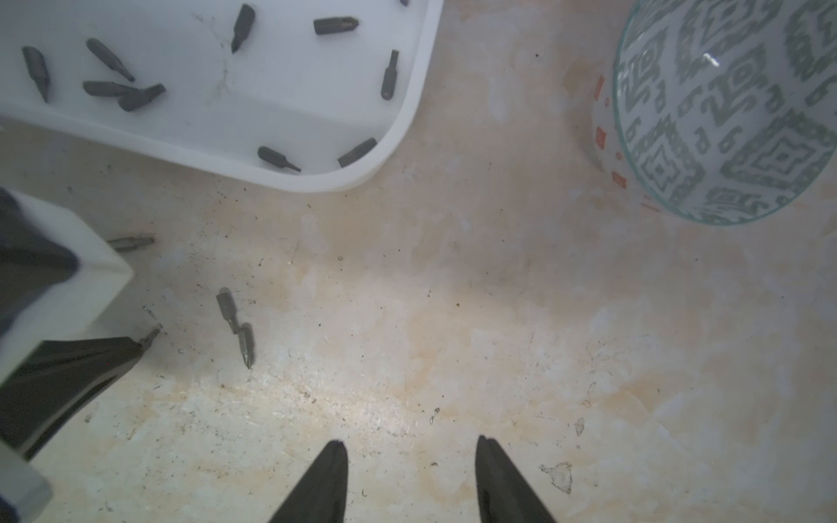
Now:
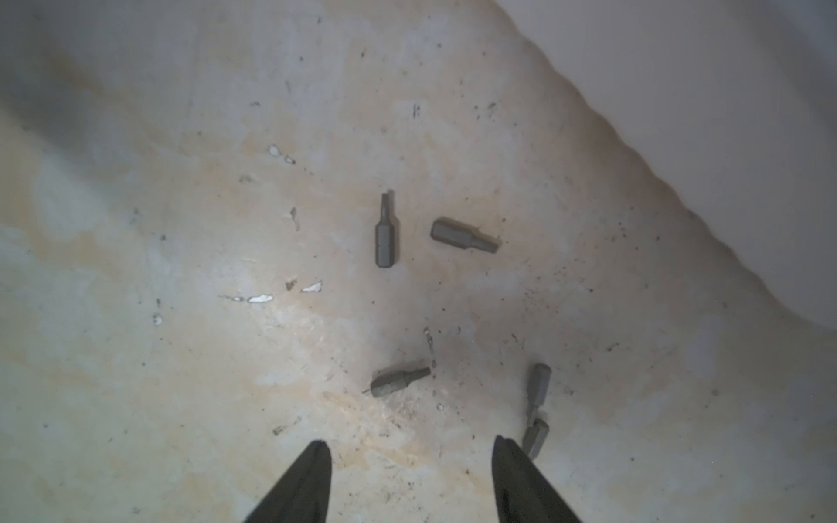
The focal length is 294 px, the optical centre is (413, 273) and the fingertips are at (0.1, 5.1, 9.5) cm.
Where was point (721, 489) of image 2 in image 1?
[388, 315]
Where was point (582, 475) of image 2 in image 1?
[296, 351]
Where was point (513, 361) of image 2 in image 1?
[207, 300]
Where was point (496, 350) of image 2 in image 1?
[193, 298]
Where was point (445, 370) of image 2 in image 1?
[170, 326]
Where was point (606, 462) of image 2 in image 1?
[305, 335]
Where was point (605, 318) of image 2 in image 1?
[245, 248]
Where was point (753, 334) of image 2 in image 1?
[336, 213]
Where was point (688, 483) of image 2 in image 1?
[365, 322]
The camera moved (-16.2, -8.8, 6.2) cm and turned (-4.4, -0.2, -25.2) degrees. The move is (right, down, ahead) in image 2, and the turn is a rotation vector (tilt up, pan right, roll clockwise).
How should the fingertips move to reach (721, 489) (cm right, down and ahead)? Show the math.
Same point in image 1: (388, 315)
Lens distortion: small
With the camera's turn undone = (388, 315) rotated by (4.4, 0.2, 25.2) degrees = (379, 279)
Parallax in x = 379 - 721 = -342 px
Pixels from centre = 379 - 413 = -34 px
Depth = (focal length * move right - pixels from centre * move ahead) / parallax = (294 * (-16.2) - (-34) * 6.2) / (-342) = (-4762.8 - (-210.8)) / (-342) = -4552 / (-342) = 13.3 cm
Right of the camera ≈ 14.0 cm
Down from the camera ≈ 9.1 cm
Offset = (right, down, depth) - fingertips = (14.0, 9.1, 13.3) - (0.1, 5.1, 9.5) = (13.9, 4.0, 3.8) cm
Between the fingers? no
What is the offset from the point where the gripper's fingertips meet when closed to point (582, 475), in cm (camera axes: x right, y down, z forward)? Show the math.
Same point in image 1: (296, 351)
Lens distortion: small
With the camera's turn undone = (296, 351) rotated by (4.4, 0.2, 25.2) degrees = (281, 272)
Parallax in x = 281 - 582 = -301 px
Pixels from centre = 281 - 413 = -132 px
Depth = (focal length * move right - pixels from centre * move ahead) / parallax = (294 * (-16.2) - (-132) * 6.2) / (-301) = (-4762.8 - (-818.4)) / (-301) = -3944.4 / (-301) = 13.1 cm
Right of the camera ≈ 7.6 cm
Down from the camera ≈ 8.4 cm
Offset = (right, down, depth) - fingertips = (7.6, 8.4, 13.1) - (0.1, 5.1, 9.5) = (7.5, 3.3, 3.6) cm
Between the fingers? no
